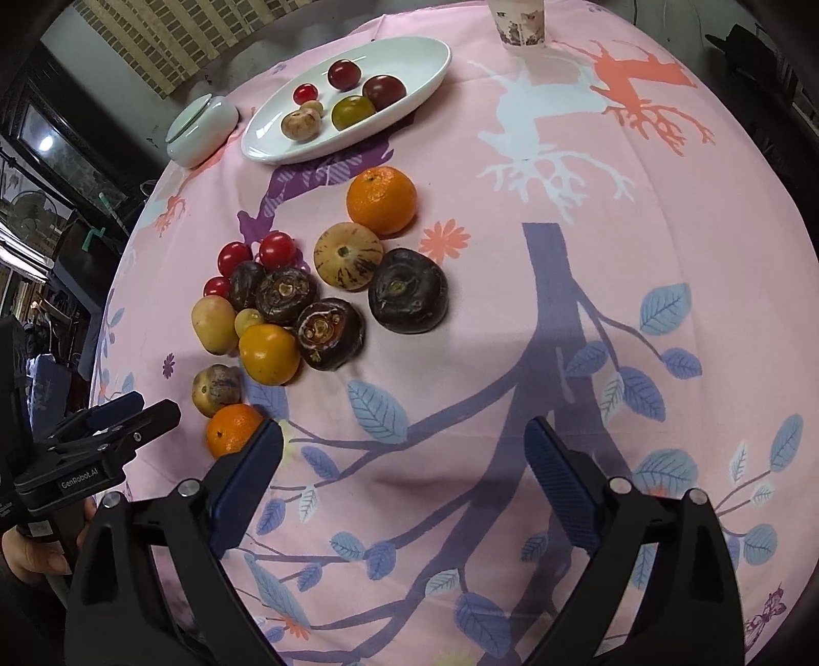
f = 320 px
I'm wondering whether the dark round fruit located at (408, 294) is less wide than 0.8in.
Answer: no
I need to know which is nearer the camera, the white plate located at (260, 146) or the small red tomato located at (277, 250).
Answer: The small red tomato, it seems.
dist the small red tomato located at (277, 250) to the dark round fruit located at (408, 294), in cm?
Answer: approx 11.4cm
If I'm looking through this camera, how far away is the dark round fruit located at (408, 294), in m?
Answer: Maybe 0.165m.
